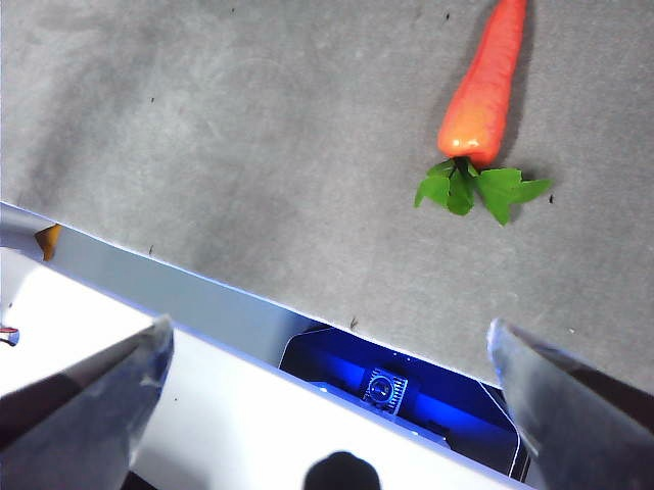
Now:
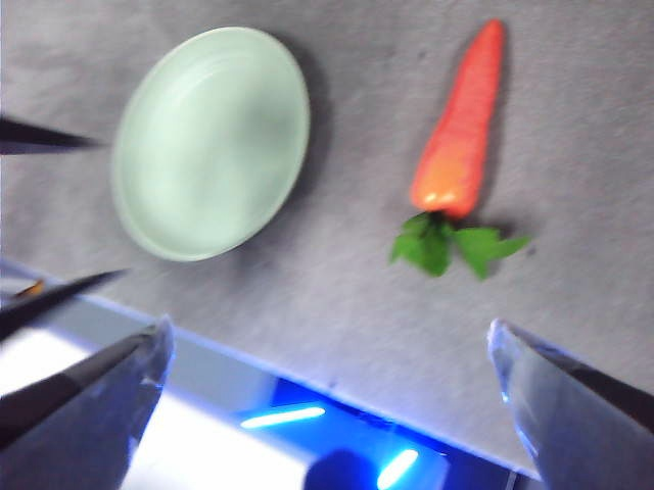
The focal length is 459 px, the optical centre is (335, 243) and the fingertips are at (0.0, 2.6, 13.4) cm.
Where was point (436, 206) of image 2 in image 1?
[461, 152]
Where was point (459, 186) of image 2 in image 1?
[484, 133]
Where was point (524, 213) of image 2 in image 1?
[545, 163]
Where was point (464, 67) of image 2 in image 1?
[489, 25]
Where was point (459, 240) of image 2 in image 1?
[482, 184]
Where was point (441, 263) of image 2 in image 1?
[465, 206]
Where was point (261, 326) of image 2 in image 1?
[284, 270]
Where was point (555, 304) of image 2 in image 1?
[572, 248]
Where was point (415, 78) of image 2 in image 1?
[440, 37]
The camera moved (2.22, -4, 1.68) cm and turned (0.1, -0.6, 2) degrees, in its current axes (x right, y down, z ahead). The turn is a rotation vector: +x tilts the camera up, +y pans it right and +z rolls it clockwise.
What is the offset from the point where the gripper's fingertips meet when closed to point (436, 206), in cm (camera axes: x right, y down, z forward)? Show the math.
Match in image 1: (461, 152)
Lens distortion: small
With the camera's turn undone = (461, 152) rotated by (-0.1, 0.6, -2) degrees = (463, 148)
Disparity in y = 148 - 206 = -58 px
Pixels from centre = 148 - 243 = -95 px
Depth = (focal length · move down - pixels from centre · move ahead) / disparity = (459 · (-4) - (-95) · 1.68) / (-58) = (-1836 - (-159.6)) / (-58) = -1676.4 / (-58) = 28.9 cm
Right of the camera = (x - centre x) · depth / focal length = (436 - 335) · 28.9 / 459 = 6.4 cm
Down from the camera = (y - centre y) · depth / focal length = (206 - 243) · 28.9 / 459 = -2.3 cm
Offset = (right, down, depth) - fingertips = (6.4, -2.3, 28.9) - (0.0, 2.6, 13.4) = (6.4, -4.9, 15.5) cm
Would closing now pinch that exact spot? no
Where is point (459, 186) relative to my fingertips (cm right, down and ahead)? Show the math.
Match in image 1: (484, 133)
Lens distortion: small
With the camera's turn undone = (484, 133) rotated by (-0.1, 0.6, -2) degrees = (485, 128)
Disparity in y = 128 - 186 = -58 px
Pixels from centre = 128 - 243 = -115 px
Depth = (focal length · move down - pixels from centre · move ahead) / disparity = (459 · (-4) - (-115) · 1.68) / (-58) = (-1836 - (-193.2)) / (-58) = -1642.8 / (-58) = 28.3 cm
Right of the camera = (x - centre x) · depth / focal length = (459 - 335) · 28.3 / 459 = 7.6 cm
Down from the camera = (y - centre y) · depth / focal length = (186 - 243) · 28.3 / 459 = -3.5 cm
Offset = (right, down, depth) - fingertips = (7.6, -3.5, 28.3) - (0.0, 2.6, 13.4) = (7.6, -6.1, 14.9) cm
Would closing now pinch that exact spot? no
